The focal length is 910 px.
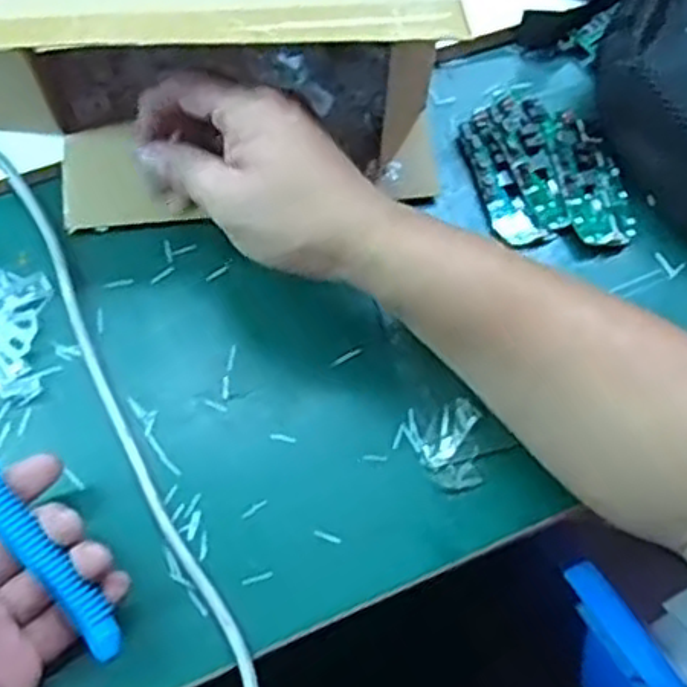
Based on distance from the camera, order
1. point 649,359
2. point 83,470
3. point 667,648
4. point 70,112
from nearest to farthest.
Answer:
point 649,359, point 83,470, point 70,112, point 667,648

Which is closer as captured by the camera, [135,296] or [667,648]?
[135,296]

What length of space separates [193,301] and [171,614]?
0.170 metres

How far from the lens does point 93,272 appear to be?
53.1 cm

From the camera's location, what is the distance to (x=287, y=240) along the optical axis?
43.5 centimetres

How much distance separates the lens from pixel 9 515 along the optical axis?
0.439 m

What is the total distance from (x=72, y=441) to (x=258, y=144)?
0.193 meters

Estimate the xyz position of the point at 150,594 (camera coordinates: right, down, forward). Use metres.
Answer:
(-0.095, 0.123, 0.469)

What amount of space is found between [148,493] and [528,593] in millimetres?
313

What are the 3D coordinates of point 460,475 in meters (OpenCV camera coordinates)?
(0.063, 0.070, 0.499)

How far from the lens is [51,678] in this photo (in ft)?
1.491

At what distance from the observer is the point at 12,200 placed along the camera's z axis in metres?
0.540

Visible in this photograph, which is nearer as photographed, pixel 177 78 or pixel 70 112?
pixel 177 78

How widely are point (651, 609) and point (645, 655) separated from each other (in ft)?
0.378

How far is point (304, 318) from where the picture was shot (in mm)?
524

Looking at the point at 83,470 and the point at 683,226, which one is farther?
the point at 683,226

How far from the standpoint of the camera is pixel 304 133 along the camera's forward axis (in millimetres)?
431

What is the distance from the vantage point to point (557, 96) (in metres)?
0.574

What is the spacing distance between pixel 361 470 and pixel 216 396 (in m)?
0.090

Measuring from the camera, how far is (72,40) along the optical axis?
0.401 metres

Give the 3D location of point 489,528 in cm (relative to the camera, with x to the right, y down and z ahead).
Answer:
(7.7, 9.7, 49.2)

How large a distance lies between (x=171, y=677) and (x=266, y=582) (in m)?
0.061

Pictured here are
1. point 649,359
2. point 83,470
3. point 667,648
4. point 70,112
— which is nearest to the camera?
point 649,359
